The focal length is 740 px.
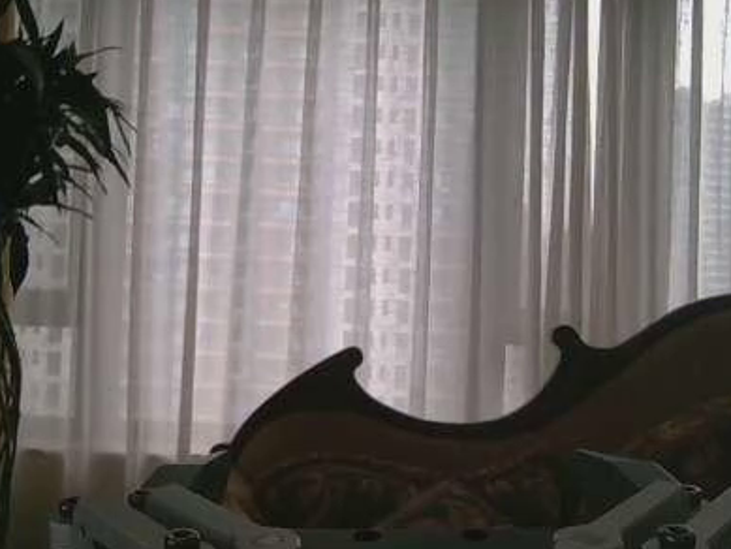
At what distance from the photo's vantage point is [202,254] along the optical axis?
2.426 metres

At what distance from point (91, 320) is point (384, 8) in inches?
55.83

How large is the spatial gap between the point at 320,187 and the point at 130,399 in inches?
36.60

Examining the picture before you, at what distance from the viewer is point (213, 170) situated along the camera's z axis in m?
2.440

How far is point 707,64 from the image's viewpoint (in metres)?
2.544

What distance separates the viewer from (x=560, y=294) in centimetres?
247.7

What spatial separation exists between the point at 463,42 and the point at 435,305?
88.6 centimetres

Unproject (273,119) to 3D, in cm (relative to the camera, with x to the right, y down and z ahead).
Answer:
(-30.5, -51.1, 245.4)

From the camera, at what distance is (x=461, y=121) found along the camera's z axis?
2.482 meters

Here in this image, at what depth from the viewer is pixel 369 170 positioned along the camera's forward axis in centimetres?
246.0

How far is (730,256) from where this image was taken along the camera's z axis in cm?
251.5

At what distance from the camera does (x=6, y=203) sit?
173.1 centimetres

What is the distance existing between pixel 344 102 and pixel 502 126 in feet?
1.749

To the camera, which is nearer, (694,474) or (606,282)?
(694,474)

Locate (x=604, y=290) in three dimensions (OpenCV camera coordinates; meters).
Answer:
(0.801, 0.054, 2.487)

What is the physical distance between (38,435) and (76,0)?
56.74 inches

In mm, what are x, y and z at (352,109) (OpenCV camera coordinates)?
(-45, -544, 2466)

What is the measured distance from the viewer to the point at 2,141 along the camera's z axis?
1677 millimetres

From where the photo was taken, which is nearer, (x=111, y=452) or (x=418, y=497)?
(x=418, y=497)

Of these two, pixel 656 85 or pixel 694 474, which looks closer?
pixel 694 474

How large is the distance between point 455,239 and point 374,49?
27.01 inches
